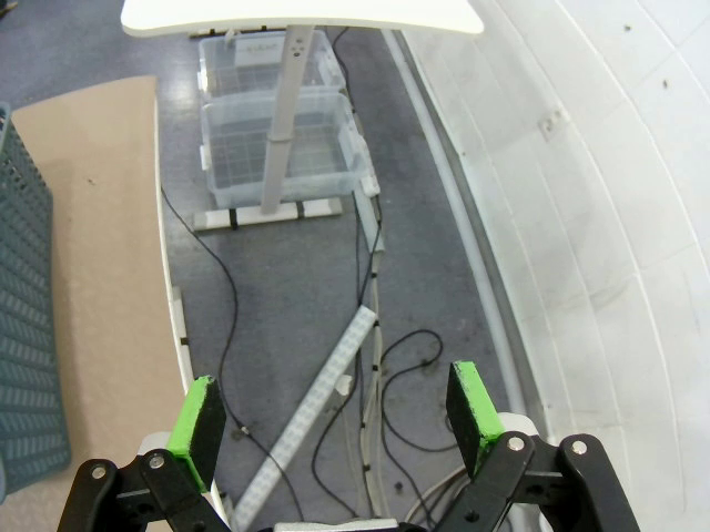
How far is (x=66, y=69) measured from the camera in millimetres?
1326

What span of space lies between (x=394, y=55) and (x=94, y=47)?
1.449 m

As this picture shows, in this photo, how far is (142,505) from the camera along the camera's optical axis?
82mm

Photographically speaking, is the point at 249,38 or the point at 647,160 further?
the point at 249,38

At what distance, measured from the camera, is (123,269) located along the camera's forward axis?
324 millimetres

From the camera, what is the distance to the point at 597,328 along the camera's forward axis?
1.009 m

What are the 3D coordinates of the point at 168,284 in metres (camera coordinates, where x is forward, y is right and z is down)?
(0.331, -0.165, 0.007)

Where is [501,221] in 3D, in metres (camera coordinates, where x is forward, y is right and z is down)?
(1.350, 0.517, -0.193)

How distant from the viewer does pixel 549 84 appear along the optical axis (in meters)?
1.000

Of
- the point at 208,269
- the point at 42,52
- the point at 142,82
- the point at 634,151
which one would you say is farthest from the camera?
the point at 42,52

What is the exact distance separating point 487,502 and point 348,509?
1.205 meters

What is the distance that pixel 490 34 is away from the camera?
1165mm

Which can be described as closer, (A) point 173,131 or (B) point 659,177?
(B) point 659,177

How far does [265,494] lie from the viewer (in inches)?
40.73

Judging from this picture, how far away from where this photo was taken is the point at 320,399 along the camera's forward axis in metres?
1.139

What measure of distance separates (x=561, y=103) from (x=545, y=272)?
523 mm

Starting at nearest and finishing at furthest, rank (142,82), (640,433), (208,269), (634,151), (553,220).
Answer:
(142,82) < (634,151) < (640,433) < (553,220) < (208,269)

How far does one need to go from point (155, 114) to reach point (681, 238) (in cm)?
103.0

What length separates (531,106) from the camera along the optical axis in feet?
3.589

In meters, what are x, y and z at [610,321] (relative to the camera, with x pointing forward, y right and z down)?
(0.958, 0.706, 0.127)

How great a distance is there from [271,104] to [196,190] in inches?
15.45

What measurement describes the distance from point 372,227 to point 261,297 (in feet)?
1.475

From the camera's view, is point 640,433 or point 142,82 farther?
point 640,433
